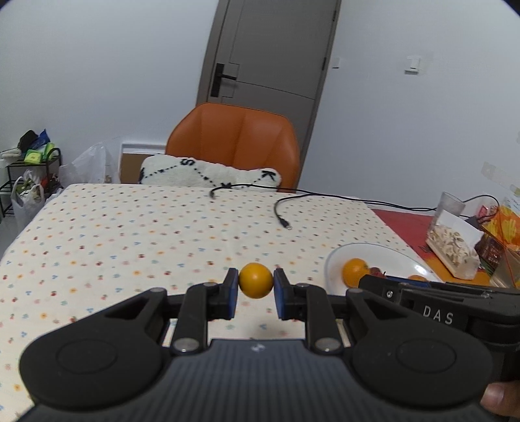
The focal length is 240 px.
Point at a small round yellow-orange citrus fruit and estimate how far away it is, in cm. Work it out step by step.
Location: (255, 277)
Edge pixels: (256, 262), (256, 298)
Size in pixels = 298 − 262 = 36 px
Actual size ≈ 2.3 cm
Depth = focal length × actual size / size in pixels = 240 × 2.3 / 36 = 15.3 cm
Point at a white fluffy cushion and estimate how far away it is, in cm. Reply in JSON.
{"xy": [159, 170], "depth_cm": 73.4}
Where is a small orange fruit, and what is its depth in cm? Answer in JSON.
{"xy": [354, 268], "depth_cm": 28.3}
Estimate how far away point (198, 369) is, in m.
0.049
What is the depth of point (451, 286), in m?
0.153
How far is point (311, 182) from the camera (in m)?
1.771
